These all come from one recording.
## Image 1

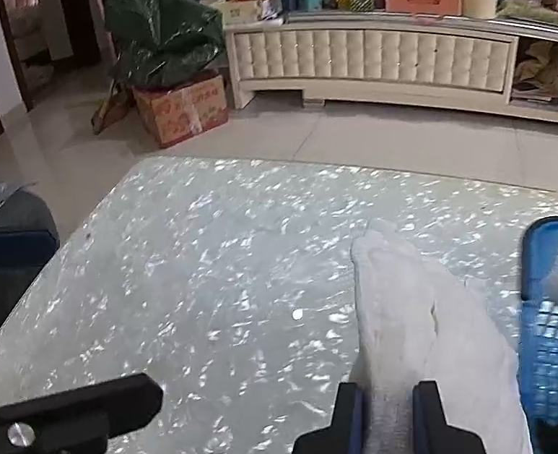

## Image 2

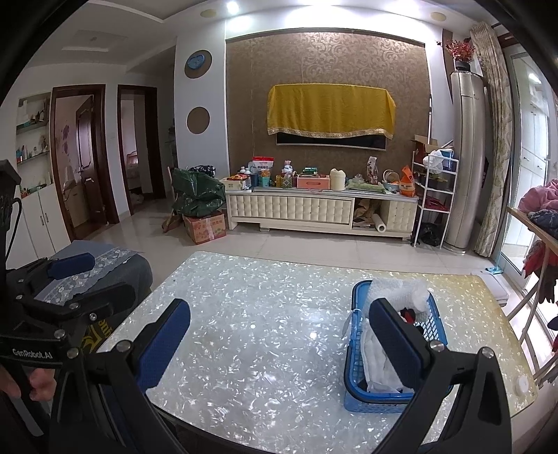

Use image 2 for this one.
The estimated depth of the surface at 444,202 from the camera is 150.4 centimeters.
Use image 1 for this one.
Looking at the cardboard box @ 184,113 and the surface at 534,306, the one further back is the cardboard box @ 184,113.
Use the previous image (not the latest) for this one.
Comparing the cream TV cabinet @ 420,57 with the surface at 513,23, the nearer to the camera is the surface at 513,23.
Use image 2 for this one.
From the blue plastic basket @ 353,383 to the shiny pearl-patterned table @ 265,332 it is 28.4 centimeters.
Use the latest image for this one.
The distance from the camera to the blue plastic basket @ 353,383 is 21.3 centimeters.
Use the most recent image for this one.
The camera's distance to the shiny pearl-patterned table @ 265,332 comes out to 46.4 centimeters.
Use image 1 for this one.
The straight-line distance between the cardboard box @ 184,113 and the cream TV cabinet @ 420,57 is 91.5 centimeters.
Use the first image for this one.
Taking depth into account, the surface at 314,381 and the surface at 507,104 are 149.5 centimeters apart.
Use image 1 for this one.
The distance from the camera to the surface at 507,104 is 146.5 centimeters.
